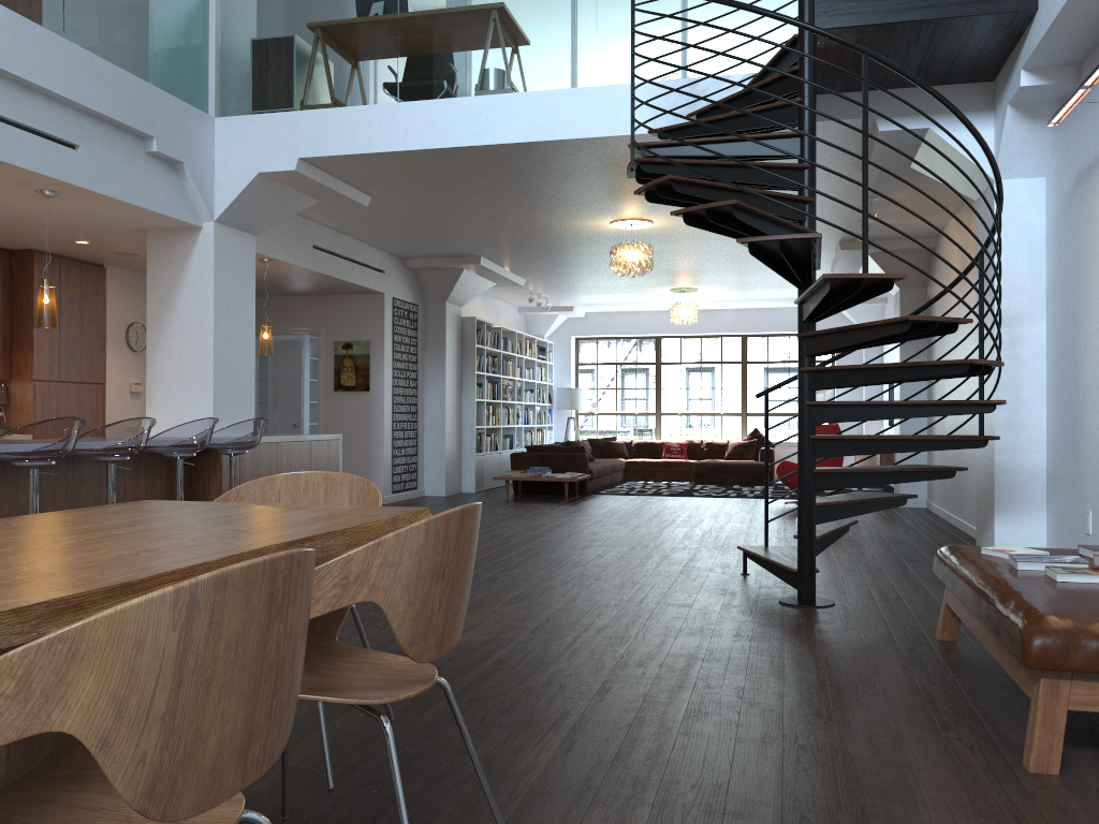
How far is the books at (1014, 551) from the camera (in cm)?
394.3
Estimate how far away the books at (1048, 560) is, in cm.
362.1
